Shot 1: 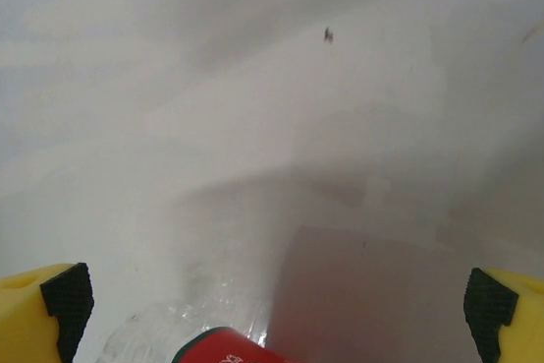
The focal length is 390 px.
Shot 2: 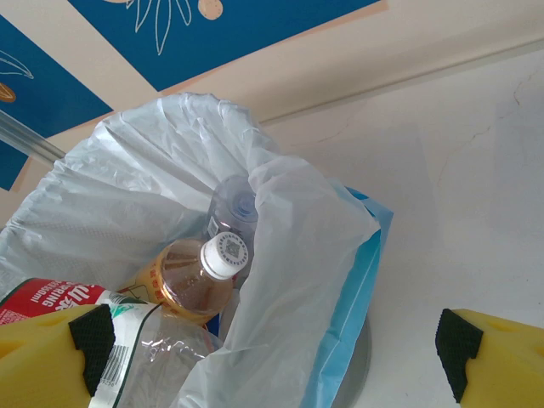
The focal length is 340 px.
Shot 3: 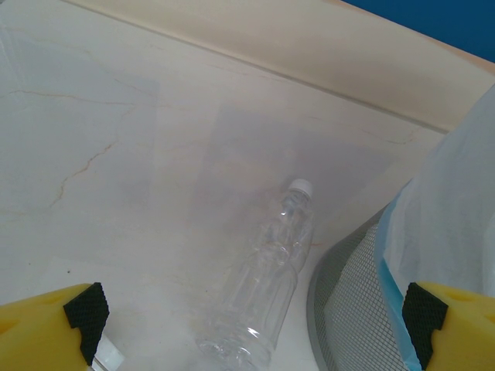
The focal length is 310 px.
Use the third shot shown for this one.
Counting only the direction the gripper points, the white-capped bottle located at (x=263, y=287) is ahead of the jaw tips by 0.166 metres.
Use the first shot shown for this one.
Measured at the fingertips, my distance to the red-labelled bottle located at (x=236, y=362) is 0.029 metres.
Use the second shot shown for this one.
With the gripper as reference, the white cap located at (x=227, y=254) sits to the left.
